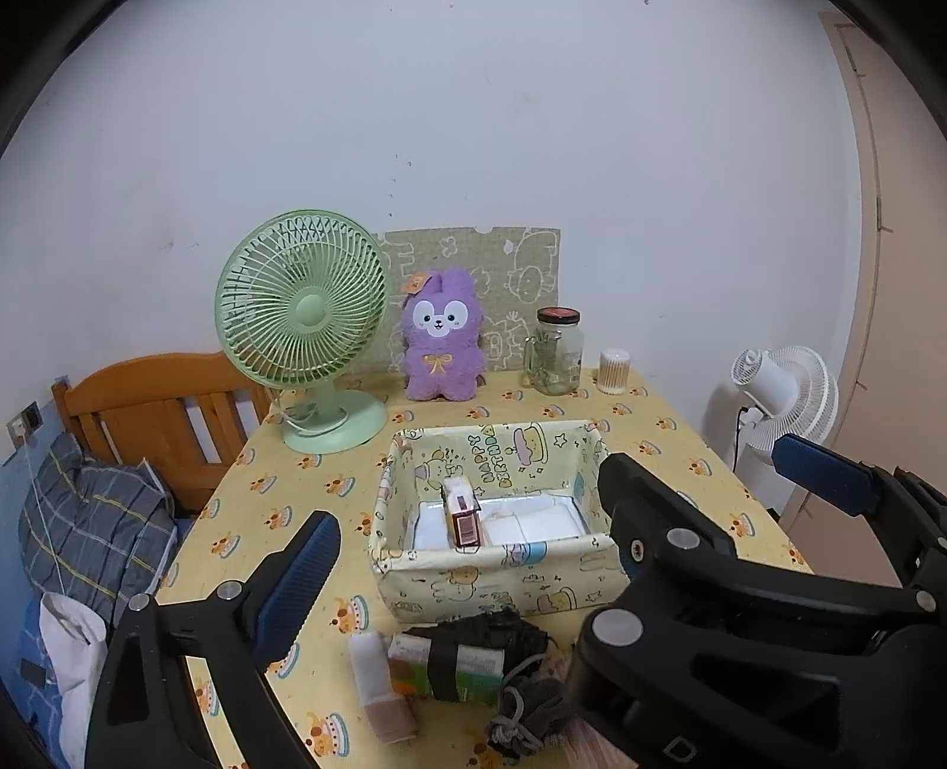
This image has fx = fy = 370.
would the purple plush bunny be more than 20 centimeters across
Answer yes or no. Answer: no
Measure the straight-line distance from the fabric storage bin near (531, 458) to the purple plush bunny near (442, 319). Round it. Answer: 31 centimeters
Between the fabric storage bin and the purple plush bunny, what's closest to the camera? Answer: the fabric storage bin
